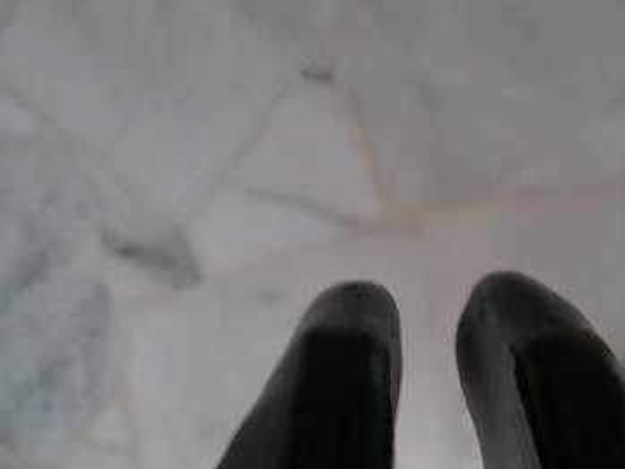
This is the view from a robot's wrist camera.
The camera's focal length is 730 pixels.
Which one is more distant from the lens: the surface at x=514, y=373 or the surface at x=496, y=74?
the surface at x=496, y=74

Which one is more distant from the lens: the surface at x=76, y=387 or the surface at x=473, y=308?
the surface at x=76, y=387

Checking: how far is the surface at x=514, y=373 from the surface at x=160, y=79, in meters?
0.735 m

